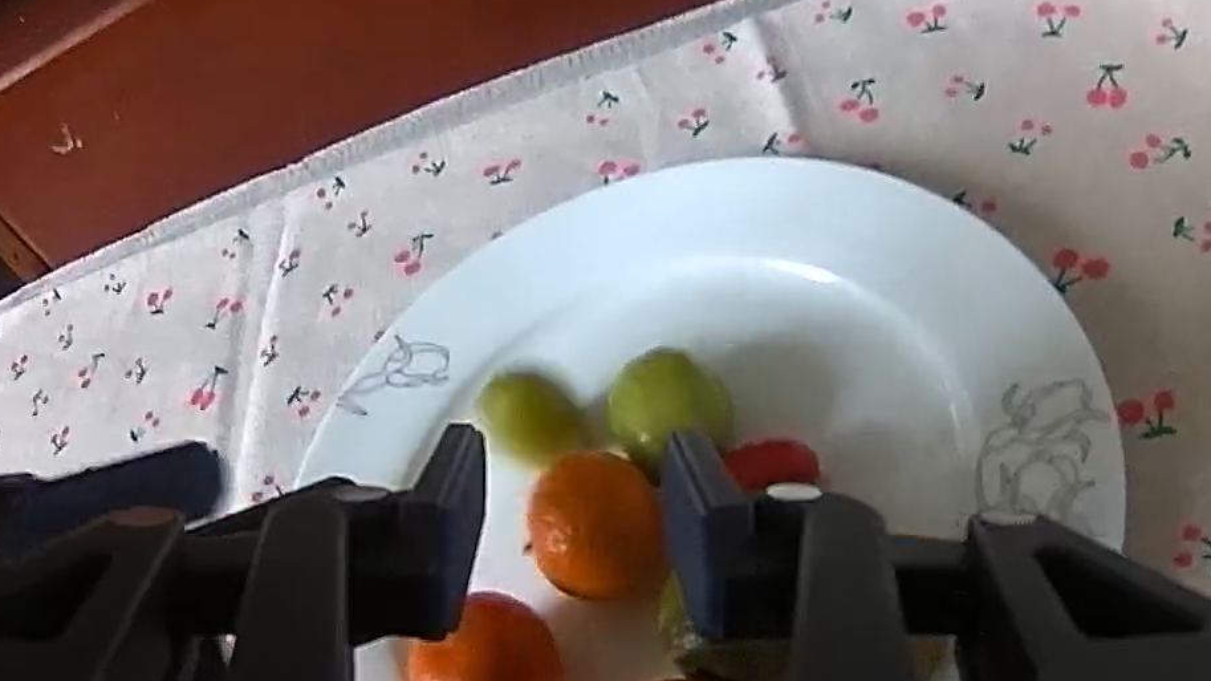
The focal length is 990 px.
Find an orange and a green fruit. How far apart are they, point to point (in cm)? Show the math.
Orange: at (499, 669), depth ≈ 18.6 cm
Green fruit: at (661, 393), depth ≈ 21.9 cm
Offset in the image plane ≈ 6.3 cm
Depth offset = 21.9 − 18.6 = 3.3 cm
Straight-line distance = √(offset in the image plane² + depth offset²) = √(6.3² + 3.3²) = 7.1 cm
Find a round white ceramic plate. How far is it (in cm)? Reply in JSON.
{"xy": [868, 321], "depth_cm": 23.5}
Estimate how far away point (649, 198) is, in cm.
28.3
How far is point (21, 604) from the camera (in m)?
0.070
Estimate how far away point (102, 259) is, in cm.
40.1
